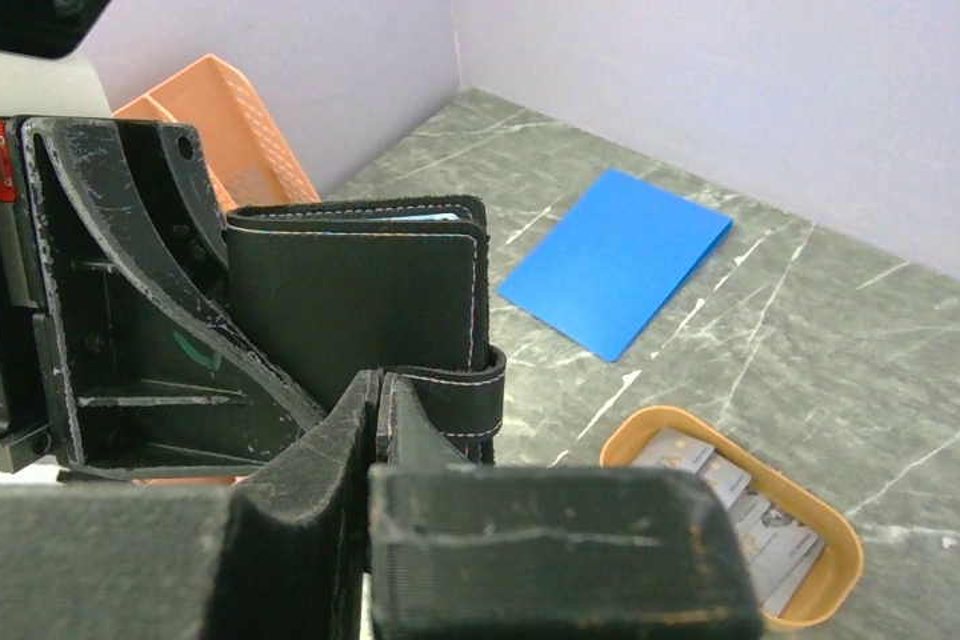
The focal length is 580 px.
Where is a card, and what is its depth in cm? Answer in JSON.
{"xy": [674, 450], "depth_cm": 50.9}
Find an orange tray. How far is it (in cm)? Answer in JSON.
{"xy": [839, 567], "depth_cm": 43.5}
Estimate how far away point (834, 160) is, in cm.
58.3
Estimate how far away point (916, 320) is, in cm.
54.7
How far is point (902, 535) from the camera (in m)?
0.451
